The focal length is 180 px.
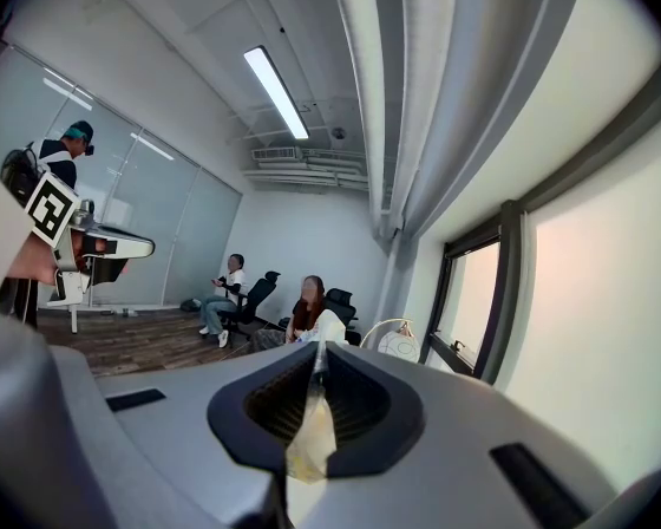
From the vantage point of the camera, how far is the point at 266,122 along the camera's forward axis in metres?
2.40

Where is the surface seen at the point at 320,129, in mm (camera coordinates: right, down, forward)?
(-146, -2043, 2304)

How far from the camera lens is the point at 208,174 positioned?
2.43 meters

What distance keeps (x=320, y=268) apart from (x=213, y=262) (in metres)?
2.05

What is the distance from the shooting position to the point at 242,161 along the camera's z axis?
9.814 ft

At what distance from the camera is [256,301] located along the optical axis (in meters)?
2.38

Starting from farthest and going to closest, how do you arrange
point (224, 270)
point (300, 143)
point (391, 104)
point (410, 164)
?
point (224, 270) > point (300, 143) > point (391, 104) > point (410, 164)

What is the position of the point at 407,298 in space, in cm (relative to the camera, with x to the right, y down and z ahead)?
(72.1, 31.7, 159.0)

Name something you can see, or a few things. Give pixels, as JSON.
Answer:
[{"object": "tissue pack", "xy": [306, 429]}]

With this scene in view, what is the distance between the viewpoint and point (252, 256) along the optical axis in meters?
3.17

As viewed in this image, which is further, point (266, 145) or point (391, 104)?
point (266, 145)

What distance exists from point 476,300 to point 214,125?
13.102 feet

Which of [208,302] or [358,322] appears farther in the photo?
[358,322]

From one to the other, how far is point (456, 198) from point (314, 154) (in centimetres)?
253.3

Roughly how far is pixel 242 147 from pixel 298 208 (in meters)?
1.69

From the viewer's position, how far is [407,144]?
77.9 cm

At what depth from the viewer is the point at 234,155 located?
276.2 centimetres

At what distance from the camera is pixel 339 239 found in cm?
290.6
